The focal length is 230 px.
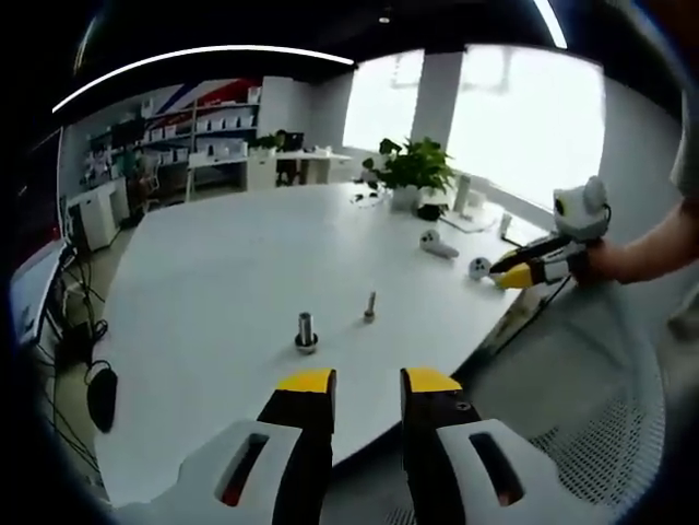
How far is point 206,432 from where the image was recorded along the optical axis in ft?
0.60

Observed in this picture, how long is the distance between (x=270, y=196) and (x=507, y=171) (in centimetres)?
240.8

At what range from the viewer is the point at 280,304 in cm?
41.4

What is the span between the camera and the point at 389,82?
9.589 ft

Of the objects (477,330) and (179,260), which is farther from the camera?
(179,260)

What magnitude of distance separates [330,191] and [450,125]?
2.07 m

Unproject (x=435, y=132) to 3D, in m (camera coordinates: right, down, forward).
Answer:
(0.869, -1.660, 2.431)

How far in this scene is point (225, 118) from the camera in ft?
11.84

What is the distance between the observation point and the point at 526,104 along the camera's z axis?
62.25 inches

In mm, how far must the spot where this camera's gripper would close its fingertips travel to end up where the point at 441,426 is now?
69

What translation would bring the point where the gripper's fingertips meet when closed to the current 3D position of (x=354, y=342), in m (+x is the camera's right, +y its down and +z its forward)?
(-0.015, 0.072, 0.239)

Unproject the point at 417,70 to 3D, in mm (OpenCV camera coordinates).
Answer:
(799, -2977, 2502)

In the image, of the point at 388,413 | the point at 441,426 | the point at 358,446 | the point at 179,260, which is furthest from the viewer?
the point at 179,260

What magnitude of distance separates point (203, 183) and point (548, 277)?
18.215ft

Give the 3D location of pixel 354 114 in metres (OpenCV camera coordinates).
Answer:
(-0.197, -2.841, 3.638)

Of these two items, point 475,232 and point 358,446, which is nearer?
point 358,446

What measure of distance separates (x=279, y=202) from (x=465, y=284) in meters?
0.80

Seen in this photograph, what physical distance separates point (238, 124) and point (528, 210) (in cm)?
556.3

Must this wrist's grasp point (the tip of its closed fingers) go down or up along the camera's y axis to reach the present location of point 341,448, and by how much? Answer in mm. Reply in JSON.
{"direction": "down", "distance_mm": 164}

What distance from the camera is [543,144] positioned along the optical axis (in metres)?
1.65

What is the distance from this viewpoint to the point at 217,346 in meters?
0.30

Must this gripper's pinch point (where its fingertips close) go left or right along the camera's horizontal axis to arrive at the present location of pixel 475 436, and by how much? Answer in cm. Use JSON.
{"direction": "right", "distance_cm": 3.8}

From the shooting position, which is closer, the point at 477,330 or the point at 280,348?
the point at 280,348

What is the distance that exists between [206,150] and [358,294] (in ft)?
17.79

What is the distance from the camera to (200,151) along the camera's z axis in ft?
11.94

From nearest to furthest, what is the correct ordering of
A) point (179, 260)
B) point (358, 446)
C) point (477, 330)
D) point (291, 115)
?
point (358, 446), point (477, 330), point (179, 260), point (291, 115)

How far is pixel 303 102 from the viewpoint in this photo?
4332 millimetres
